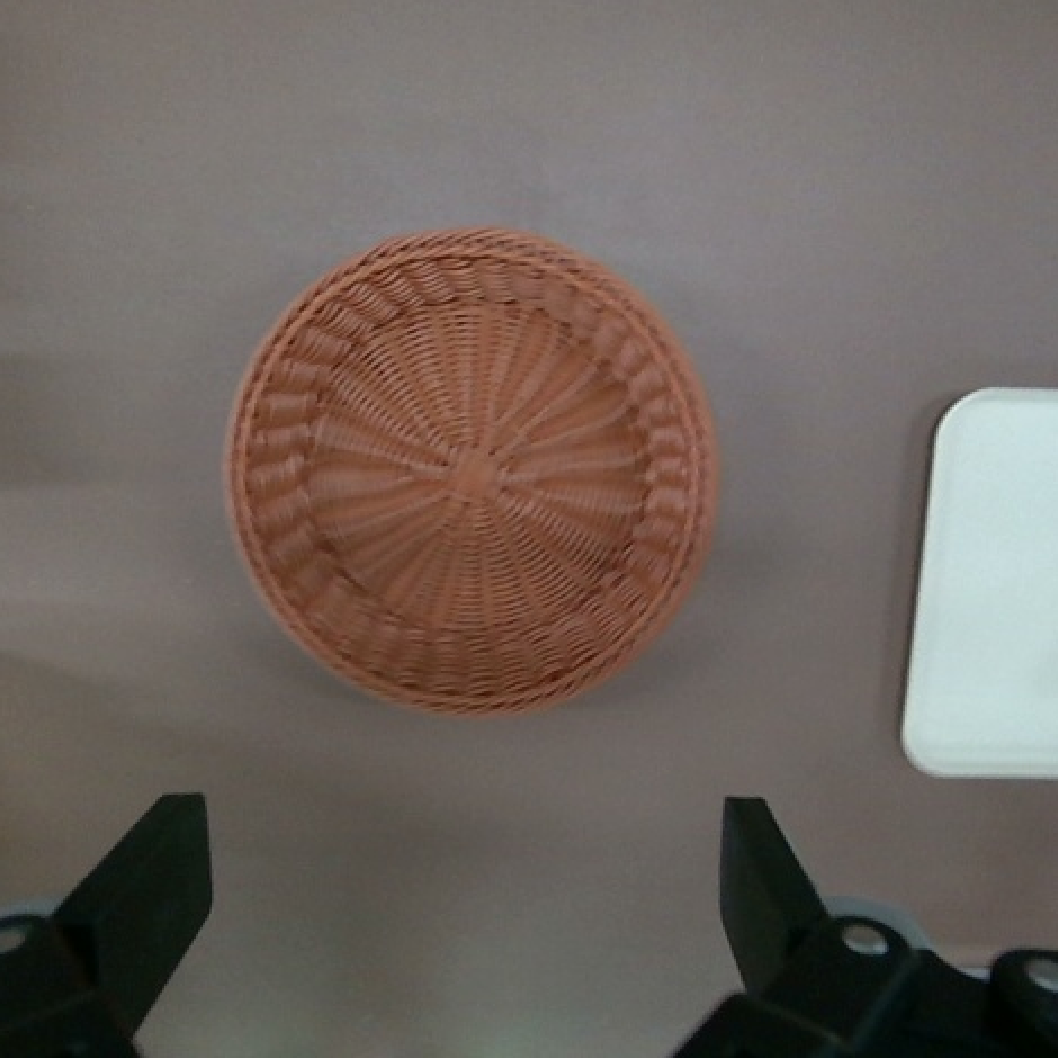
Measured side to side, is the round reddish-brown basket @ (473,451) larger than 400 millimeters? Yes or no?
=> No
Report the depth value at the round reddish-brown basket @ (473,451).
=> 56 centimeters
